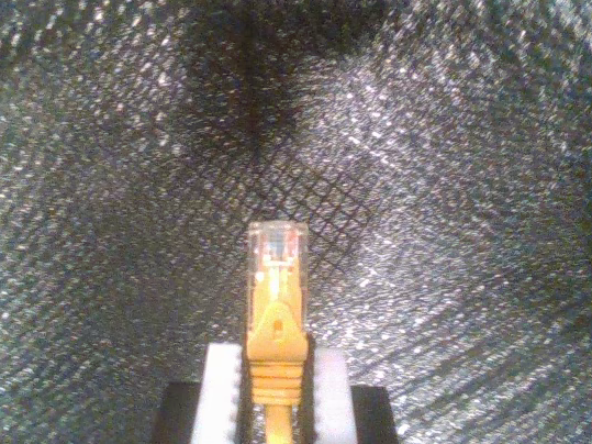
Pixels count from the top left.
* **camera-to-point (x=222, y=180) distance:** 36.7 centimetres.
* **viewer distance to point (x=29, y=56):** 35.8 centimetres.
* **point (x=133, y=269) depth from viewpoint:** 37.0 centimetres.
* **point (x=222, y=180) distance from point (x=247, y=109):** 4.1 centimetres.
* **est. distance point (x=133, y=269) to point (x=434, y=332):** 17.0 centimetres.
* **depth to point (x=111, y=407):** 37.6 centimetres.
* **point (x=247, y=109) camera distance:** 36.3 centimetres.
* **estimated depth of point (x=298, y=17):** 35.7 centimetres.
